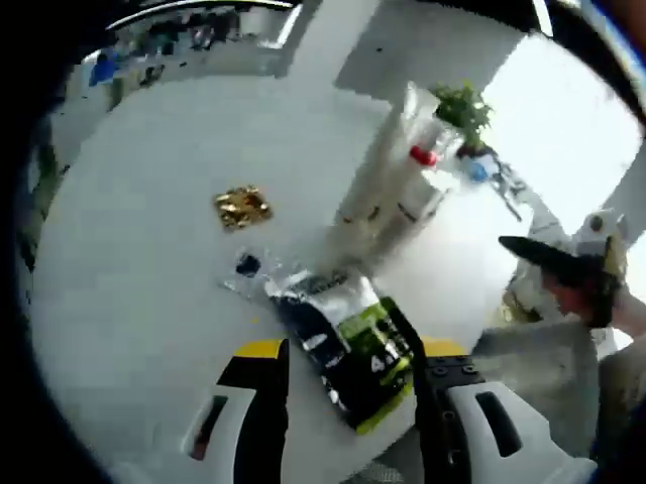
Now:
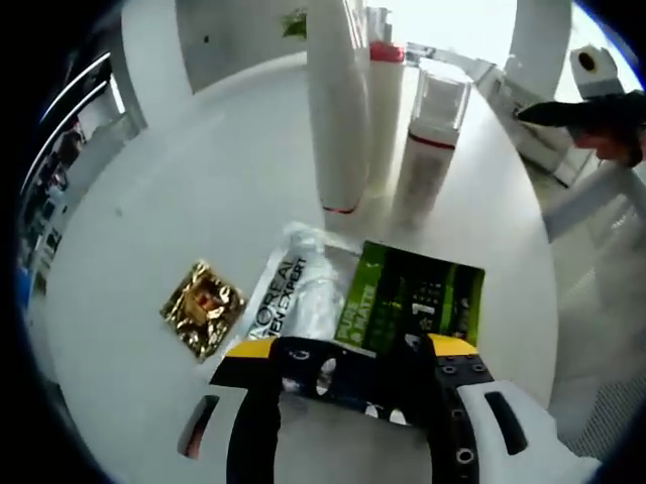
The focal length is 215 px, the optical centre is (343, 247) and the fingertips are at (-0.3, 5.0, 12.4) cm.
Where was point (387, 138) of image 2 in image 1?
[391, 201]
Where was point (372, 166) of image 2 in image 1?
[379, 212]
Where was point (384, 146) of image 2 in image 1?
[387, 205]
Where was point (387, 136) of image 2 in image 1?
[392, 200]
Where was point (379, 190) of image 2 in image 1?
[376, 229]
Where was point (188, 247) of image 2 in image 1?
[255, 175]
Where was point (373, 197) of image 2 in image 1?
[368, 229]
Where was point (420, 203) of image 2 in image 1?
[385, 245]
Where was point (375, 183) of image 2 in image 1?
[376, 223]
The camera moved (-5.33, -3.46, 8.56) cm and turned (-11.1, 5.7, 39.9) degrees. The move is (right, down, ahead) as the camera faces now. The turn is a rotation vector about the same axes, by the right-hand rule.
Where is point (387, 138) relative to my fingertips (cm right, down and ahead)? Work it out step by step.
In image 1: (391, 201)
Lens distortion: noticeable, but triangulation still works here
Corrected for the turn = (391, 201) rotated by (11.1, -5.7, -39.9) degrees = (316, 144)
Shift in x = 316 − 387 = -71 px
Pixels from centre = 316 − 343 = -27 px
Depth = (focal length × move right − pixels from centre × move ahead) ÷ shift = (215 × (-5.33) − (-27) × 8.56) ÷ (-71) = (-1145.95 − (-231.12)) ÷ (-71) = -914.83 ÷ (-71) = 12.9 cm
Right of the camera ≈ 2.9 cm
Down from the camera ≈ -7.4 cm
From the fingertips = (right, down, depth) − fingertips = (2.9, -7.4, 12.9) − (-0.3, 5.0, 12.4) = (3.2, -12.4, 0.5) cm
If I closed now, would that point be between the fingertips? no
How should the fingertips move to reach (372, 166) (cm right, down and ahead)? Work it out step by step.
In image 1: (379, 212)
Lens distortion: small
Corrected for the turn = (379, 212) rotated by (11.1, -5.7, -39.9) degrees = (314, 162)
Shift in x = 314 − 372 = -58 px
Pixels from centre = 314 − 343 = -29 px
Depth = (focal length × move right − pixels from centre × move ahead) ÷ shift = (215 × (-5.33) − (-29) × 8.56) ÷ (-58) = (-1145.95 − (-248.24)) ÷ (-58) = -897.71 ÷ (-58) = 15.5 cm
Right of the camera ≈ 2.3 cm
Down from the camera ≈ -6.2 cm
From the fingertips = (right, down, depth) − fingertips = (2.3, -6.2, 15.5) − (-0.3, 5.0, 12.4) = (2.6, -11.2, 3.1) cm
If I closed now, would that point be between the fingertips? no
